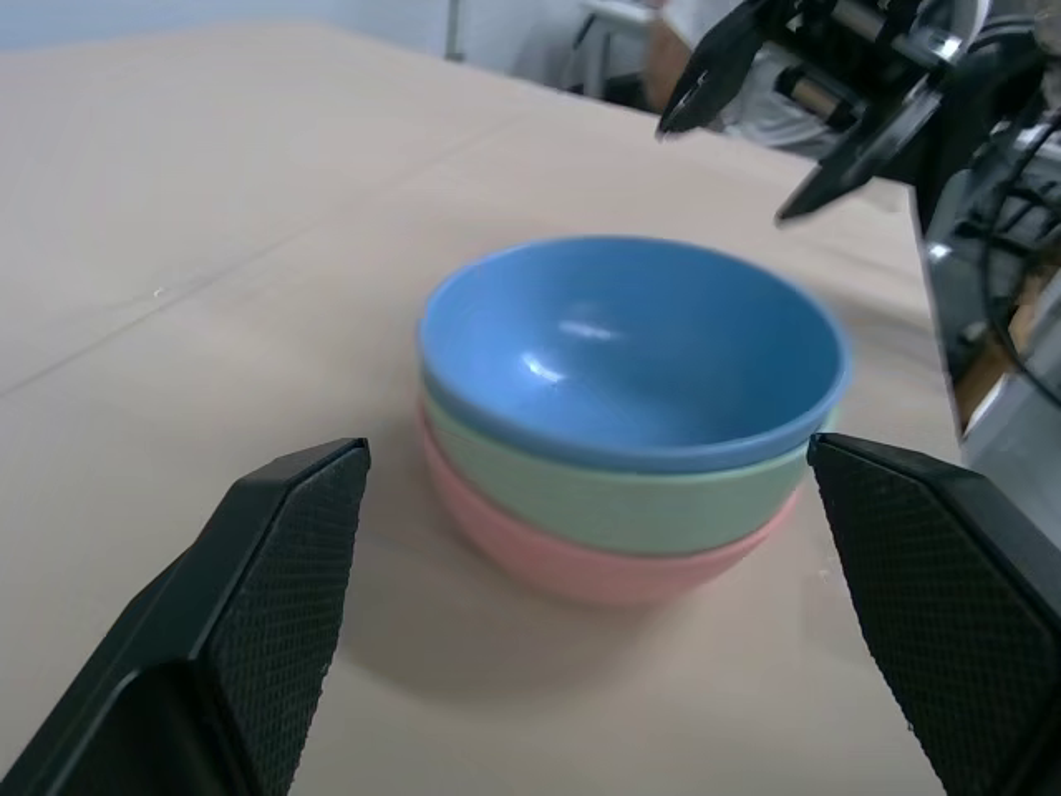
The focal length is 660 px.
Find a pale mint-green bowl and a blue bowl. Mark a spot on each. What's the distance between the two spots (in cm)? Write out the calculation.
Pale mint-green bowl: pixel (617, 513), depth ≈ 17.1 cm
Blue bowl: pixel (627, 355), depth ≈ 26.9 cm
Gap in the image plane ≈ 5.1 cm
Depth gap = 26.9 − 17.1 = 9.8 cm
Distance = √(gap in the image plane² + depth gap²) = √(5.1² + 9.8²) = 11.0 cm
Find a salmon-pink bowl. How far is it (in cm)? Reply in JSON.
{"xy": [576, 572], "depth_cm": 18.7}
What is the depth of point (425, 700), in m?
0.19
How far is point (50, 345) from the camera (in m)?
0.29
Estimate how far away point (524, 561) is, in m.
0.19
